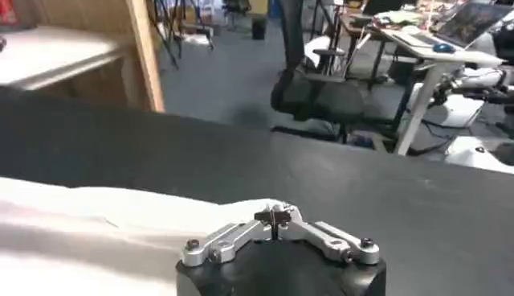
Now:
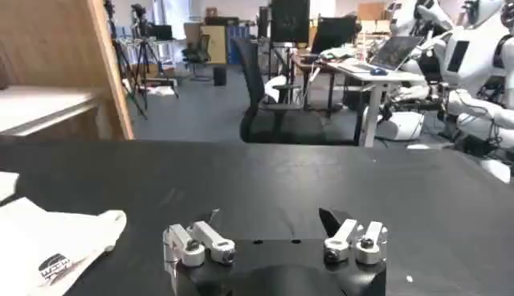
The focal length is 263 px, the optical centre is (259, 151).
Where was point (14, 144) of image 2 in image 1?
[20, 100]
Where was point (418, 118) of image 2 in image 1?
[476, 105]
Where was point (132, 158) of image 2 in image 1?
[139, 137]
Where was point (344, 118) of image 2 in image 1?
[388, 92]
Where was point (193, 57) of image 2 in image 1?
[232, 5]
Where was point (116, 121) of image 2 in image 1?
[141, 75]
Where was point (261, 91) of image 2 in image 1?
[300, 53]
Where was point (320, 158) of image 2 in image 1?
[359, 169]
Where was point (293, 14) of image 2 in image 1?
out of view
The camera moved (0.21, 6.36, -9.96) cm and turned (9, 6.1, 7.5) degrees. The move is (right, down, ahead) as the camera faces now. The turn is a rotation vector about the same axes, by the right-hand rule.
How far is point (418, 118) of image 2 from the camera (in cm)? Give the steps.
Same point in image 1: (476, 105)
Lens distortion: small
With the camera's turn undone = (476, 105) rotated by (-9, -6.1, -7.5) degrees = (424, 125)
Parallax in y = 125 - 118 = 7 px, too small to triangulate
Depth: about 246.5 cm
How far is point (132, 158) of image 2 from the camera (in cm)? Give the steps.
Same point in image 1: (139, 137)
Lens distortion: small
With the camera's turn undone = (139, 137) rotated by (-9, -6.1, -7.5) degrees = (104, 198)
Parallax in y = 198 - 158 = 40 px
Pixels from centre = 198 - 151 = 47 px
Depth = (focal length * move down - pixels from centre * move ahead) / parallax = (263 * 6.36 - 47 * (-9.96)) / 40 = (1672.68 - (-468.12)) / 40 = 2140.8 / 40 = 53.5 cm
